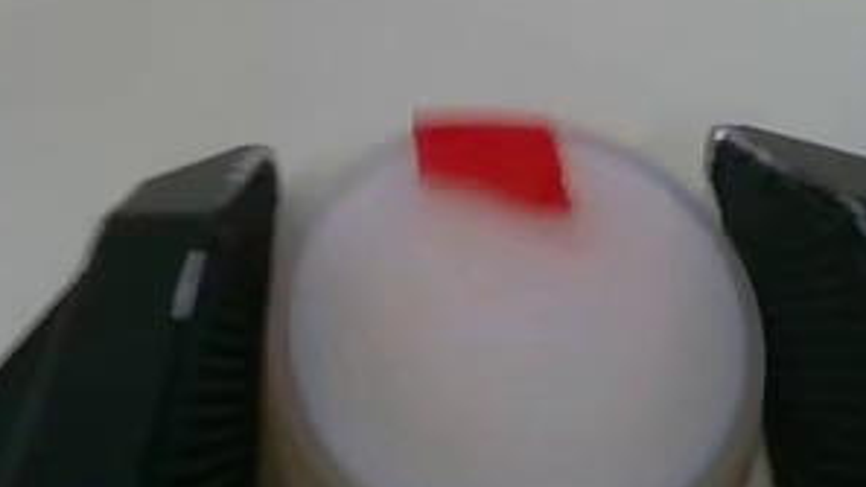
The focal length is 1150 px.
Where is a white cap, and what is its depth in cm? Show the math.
Pixel: (517, 400)
Edges: (278, 377), (759, 377)
Span in pixels = 759 - 278 = 481 px
True span ≈ 3.5 cm
Depth = focal length * true span / span in pixels = 1150 * 3.5 / 481 = 8.4 cm
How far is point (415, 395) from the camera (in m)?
0.082
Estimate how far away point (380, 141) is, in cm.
10.9
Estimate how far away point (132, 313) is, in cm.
7.1
